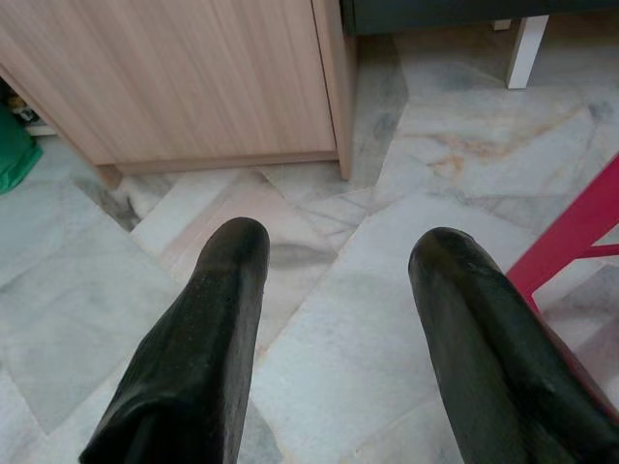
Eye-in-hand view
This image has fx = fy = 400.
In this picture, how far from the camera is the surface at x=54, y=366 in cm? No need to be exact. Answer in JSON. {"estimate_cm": 73}
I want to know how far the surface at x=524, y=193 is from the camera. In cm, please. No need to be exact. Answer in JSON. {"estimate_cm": 76}
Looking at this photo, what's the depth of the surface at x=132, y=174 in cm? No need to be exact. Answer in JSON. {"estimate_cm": 97}
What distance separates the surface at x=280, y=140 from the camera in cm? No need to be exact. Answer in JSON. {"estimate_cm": 77}
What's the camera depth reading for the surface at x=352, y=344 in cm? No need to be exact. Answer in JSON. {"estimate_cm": 65}
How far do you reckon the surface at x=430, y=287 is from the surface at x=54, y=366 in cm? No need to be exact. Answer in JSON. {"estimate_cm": 86}
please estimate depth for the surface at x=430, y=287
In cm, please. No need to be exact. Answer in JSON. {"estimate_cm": 9}
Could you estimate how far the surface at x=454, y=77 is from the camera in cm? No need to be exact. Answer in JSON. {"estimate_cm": 97}
